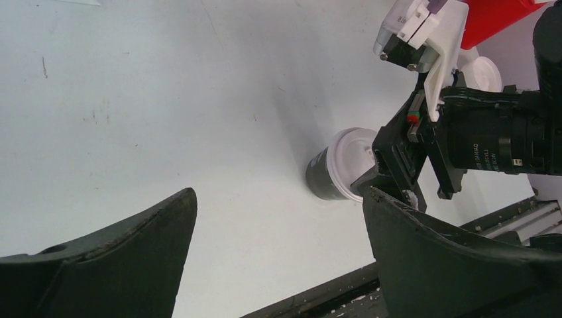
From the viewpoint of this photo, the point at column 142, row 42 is 35.6 cm away.
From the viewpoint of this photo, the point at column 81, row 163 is 29.8 cm away.
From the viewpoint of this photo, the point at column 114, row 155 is 31.2 cm away.
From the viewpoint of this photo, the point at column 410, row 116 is 20.7 cm away.
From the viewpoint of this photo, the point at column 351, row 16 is 53.2 cm away.
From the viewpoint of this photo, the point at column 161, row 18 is 37.5 cm away.
